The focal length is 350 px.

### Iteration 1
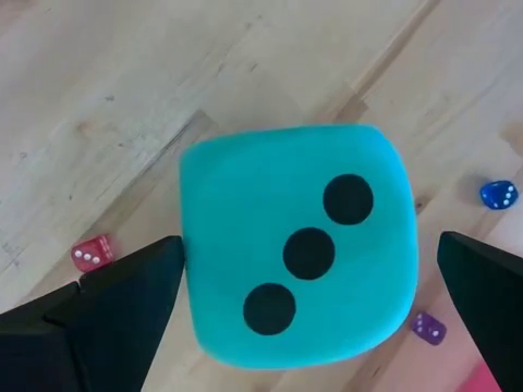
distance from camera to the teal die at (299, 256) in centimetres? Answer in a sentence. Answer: The teal die at (299, 256) sits 11.2 centimeters from the camera.

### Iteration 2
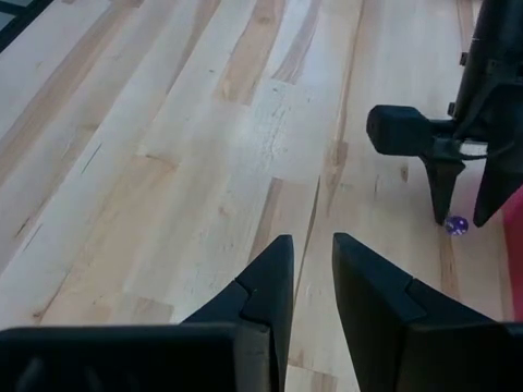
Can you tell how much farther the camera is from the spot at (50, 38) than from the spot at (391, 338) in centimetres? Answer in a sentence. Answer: From the camera, the spot at (50, 38) is more distant than the spot at (391, 338) by 35.2 centimeters.
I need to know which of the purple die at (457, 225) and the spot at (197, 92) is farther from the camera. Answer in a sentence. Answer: Out of the purple die at (457, 225) and the spot at (197, 92), the one further from the camera is the spot at (197, 92).
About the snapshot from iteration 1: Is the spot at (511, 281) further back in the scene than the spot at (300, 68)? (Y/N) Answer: N.
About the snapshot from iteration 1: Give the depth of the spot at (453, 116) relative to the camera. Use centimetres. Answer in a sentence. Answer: In camera coordinates, the spot at (453, 116) has a depth of 20.0 centimeters.
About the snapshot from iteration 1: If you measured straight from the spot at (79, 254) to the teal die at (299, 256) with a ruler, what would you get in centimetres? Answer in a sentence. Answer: A straight line from the spot at (79, 254) to the teal die at (299, 256) would be 11.3 centimeters long.
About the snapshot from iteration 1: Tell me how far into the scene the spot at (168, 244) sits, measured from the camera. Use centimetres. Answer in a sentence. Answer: Judging by eye, the spot at (168, 244) is 10.0 centimeters from the camera.
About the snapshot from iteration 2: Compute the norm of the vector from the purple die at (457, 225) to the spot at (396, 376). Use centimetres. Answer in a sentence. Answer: The direct distance between the purple die at (457, 225) and the spot at (396, 376) works out to 29.9 centimeters.
